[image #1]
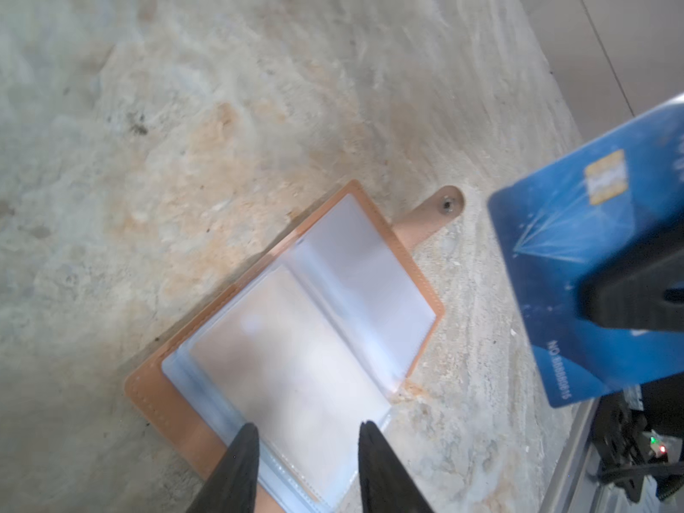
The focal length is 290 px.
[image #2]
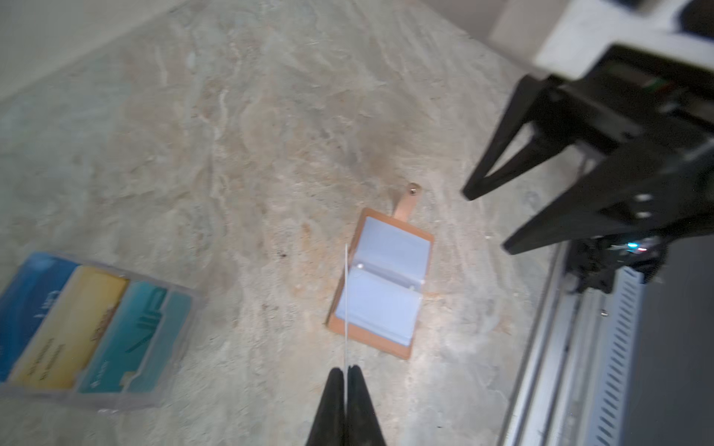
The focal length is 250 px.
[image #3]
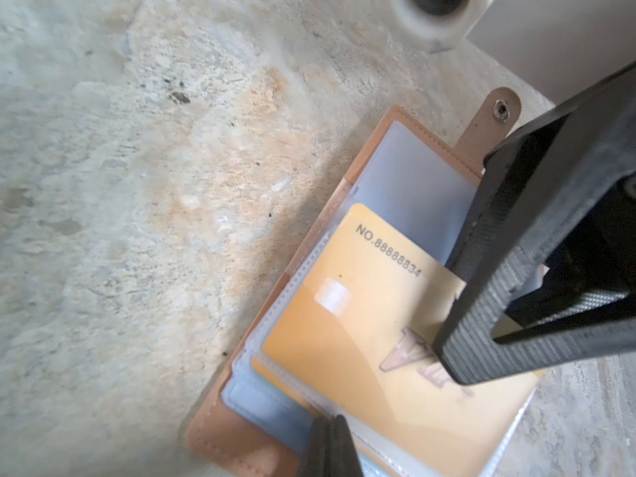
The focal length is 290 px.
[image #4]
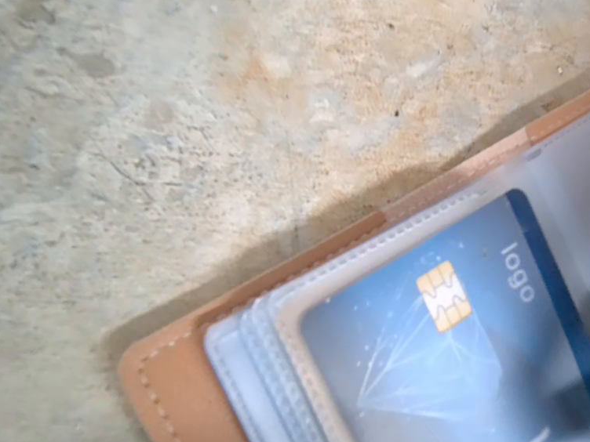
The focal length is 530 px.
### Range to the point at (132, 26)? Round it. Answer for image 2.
0.40 m

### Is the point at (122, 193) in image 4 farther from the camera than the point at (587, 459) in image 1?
no

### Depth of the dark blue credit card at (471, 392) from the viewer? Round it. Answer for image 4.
0.09 m

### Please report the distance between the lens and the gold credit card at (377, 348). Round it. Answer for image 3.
0.09 m

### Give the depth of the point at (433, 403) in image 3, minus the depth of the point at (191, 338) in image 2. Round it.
-0.18 m

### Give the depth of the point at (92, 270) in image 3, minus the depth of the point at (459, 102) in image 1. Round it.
-0.22 m

